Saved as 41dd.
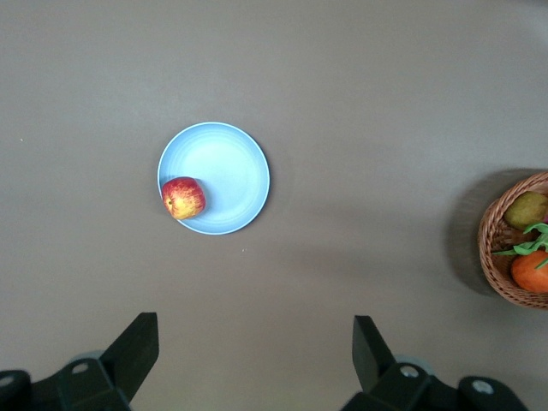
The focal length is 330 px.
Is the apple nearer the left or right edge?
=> Left.
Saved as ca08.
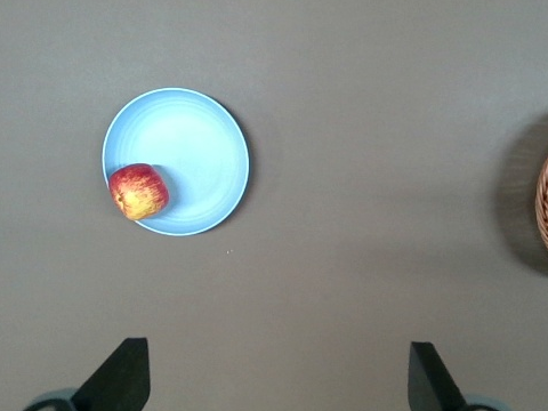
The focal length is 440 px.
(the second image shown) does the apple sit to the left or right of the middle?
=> Left.
